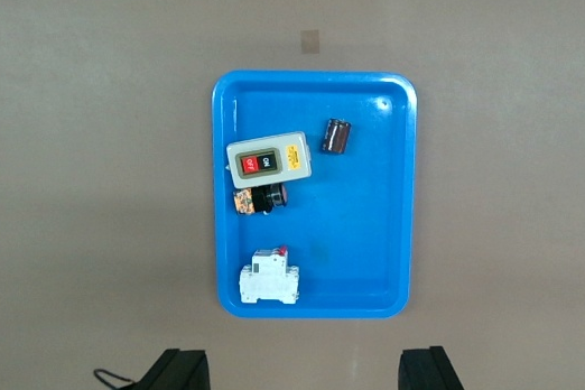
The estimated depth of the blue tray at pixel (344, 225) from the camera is 61 cm.
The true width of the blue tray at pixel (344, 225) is 26 cm.
